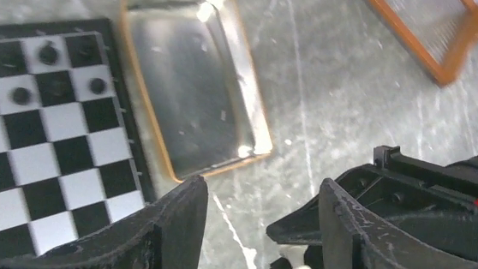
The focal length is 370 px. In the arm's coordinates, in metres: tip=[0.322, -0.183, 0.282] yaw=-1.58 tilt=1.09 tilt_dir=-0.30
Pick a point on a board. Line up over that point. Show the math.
Board: pixel (32, 176)
Where the gripper would land: (148, 182)
Gap right in the picture ≈ -0.100 m
Gap up in the picture ≈ 0.004 m
Picture right, in the arm's axes = (cos(yaw), sin(yaw)) = (cos(-1.58), sin(-1.58)) = (-0.009, -1.000)
Picture up, in the arm's axes = (-sin(yaw), cos(yaw)) = (1.000, -0.009)
Move = gap right × picture right + gap up × picture up = -0.100 × (-0.009, -1.000) + 0.004 × (1.000, -0.009) = (0.005, 0.100) m
Target = tip + move = (0.322, -0.183) + (0.005, 0.100) = (0.327, -0.083) m
Distance to move = √(0.005² + 0.100²) = 0.100 m
Lined up already (within 0.02 m)? 0.100 ≥ 0.02, so no
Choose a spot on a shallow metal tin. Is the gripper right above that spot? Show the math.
Shallow metal tin: pixel (191, 62)
Where the gripper would land: (148, 182)
Gap right in the picture ≈ 0.041 m
Gap up in the picture ≈ 0.135 m
Picture right, in the arm's axes = (cos(yaw), sin(yaw)) = (cos(-1.58), sin(-1.58)) = (-0.009, -1.000)
Picture up, in the arm's axes = (-sin(yaw), cos(yaw)) = (1.000, -0.009)
Move = gap right × picture right + gap up × picture up = 0.041 × (-0.009, -1.000) + 0.135 × (1.000, -0.009) = (0.135, -0.042) m
Target = tip + move = (0.322, -0.183) + (0.135, -0.042) = (0.457, -0.225) m
Distance to move = √(0.135² + (-0.042)²) = 0.141 m
Lined up (within 0.02 m)? 0.141 ≥ 0.02, so no
